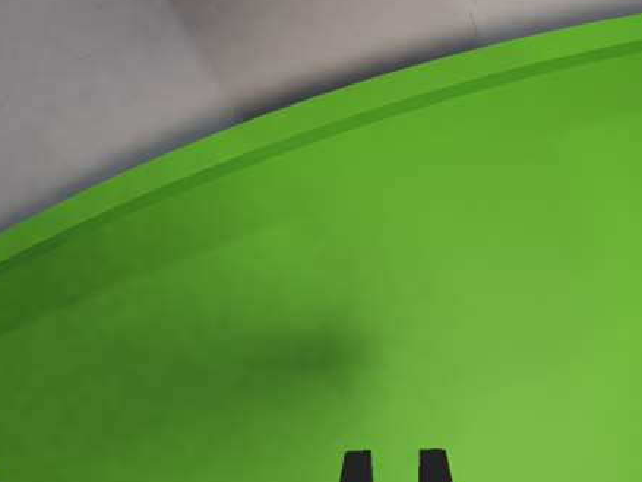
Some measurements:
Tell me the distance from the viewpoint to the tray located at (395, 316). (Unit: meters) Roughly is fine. 0.14 m
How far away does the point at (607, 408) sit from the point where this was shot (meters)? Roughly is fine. 0.13 m
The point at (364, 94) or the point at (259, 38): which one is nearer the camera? the point at (364, 94)
